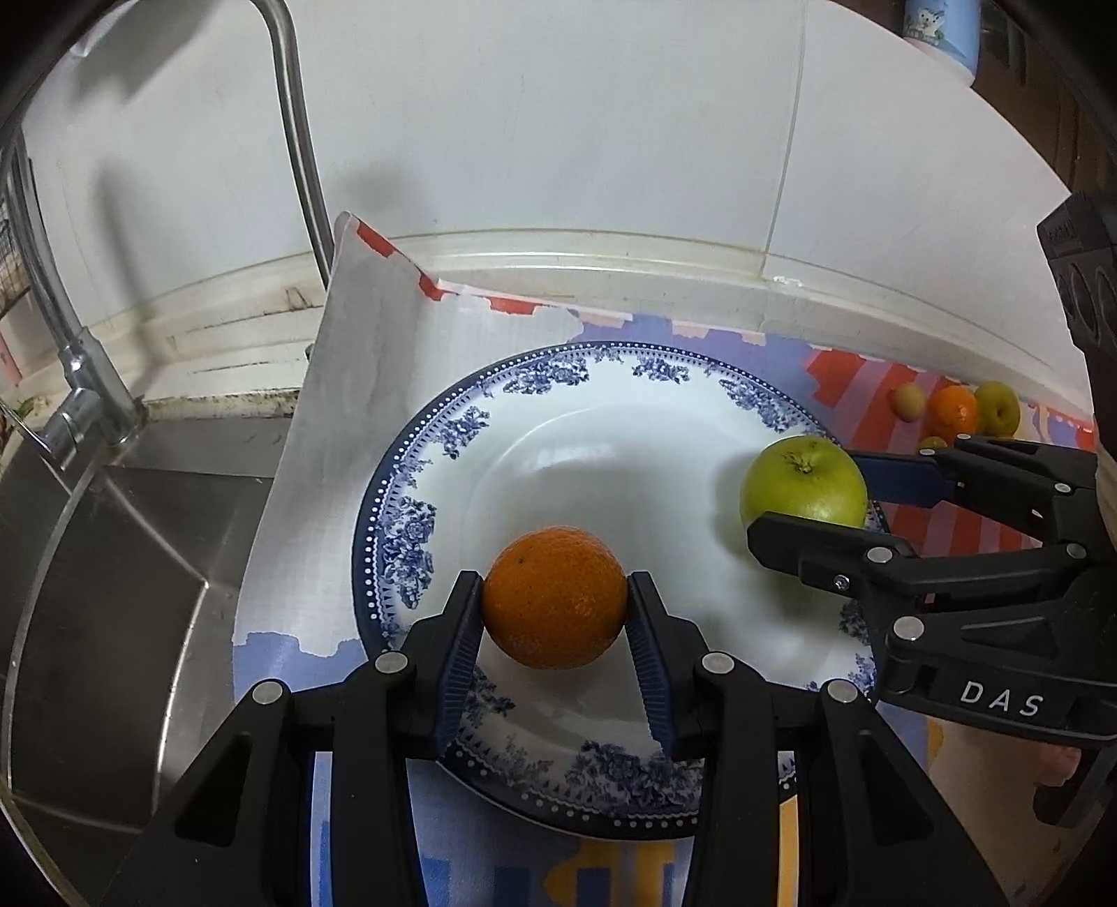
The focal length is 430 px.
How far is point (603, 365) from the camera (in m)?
0.213
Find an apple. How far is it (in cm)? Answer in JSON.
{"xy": [801, 476], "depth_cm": 12.4}
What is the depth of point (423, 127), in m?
0.166
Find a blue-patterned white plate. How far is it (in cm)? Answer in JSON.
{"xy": [634, 445], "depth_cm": 18.6}
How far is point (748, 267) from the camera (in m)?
0.221
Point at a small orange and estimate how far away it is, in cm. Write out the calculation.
Position in the image: (556, 590)
Endpoints: (482, 597), (626, 597)
Apparent size = 626 - 482 = 144 px
Actual size: about 3.7 cm
Depth = focal length * actual size / apparent size = 430 * 3.7 / 144 = 11.0 cm
